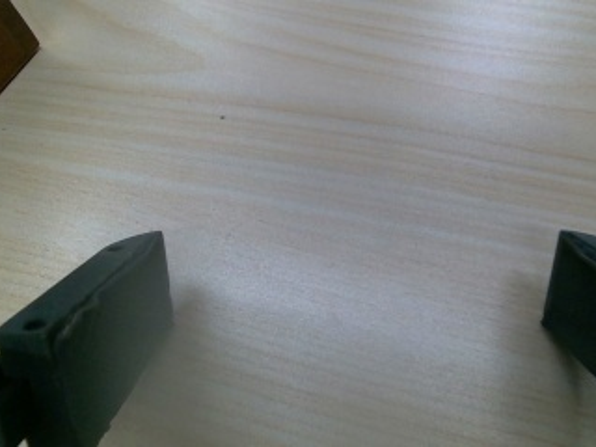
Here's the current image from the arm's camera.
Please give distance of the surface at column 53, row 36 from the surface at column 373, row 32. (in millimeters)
116 mm
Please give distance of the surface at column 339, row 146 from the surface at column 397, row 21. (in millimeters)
61 mm
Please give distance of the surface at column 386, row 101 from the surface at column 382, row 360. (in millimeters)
81 mm
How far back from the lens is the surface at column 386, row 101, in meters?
0.129 m
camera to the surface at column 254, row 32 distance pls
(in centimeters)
14.7 cm
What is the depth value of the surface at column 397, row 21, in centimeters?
14.6 cm
